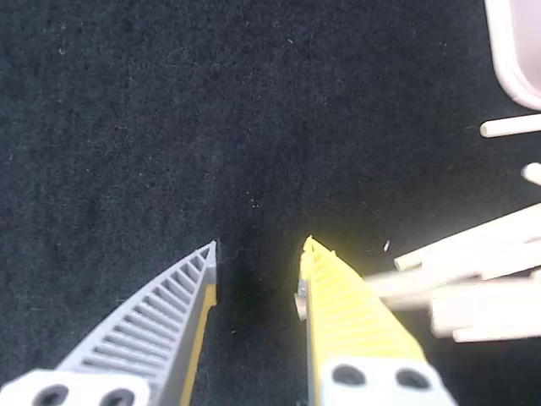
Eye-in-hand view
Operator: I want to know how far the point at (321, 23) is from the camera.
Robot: 14.2 cm, roughly.
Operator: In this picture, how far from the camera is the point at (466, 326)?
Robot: That's 13.3 cm.
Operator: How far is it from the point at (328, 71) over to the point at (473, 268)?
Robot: About 8.7 cm apart.
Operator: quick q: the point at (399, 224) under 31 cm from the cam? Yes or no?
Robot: Yes
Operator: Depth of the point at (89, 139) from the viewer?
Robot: About 13.6 cm from the camera.
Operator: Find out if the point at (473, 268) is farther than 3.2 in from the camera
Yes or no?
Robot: Yes
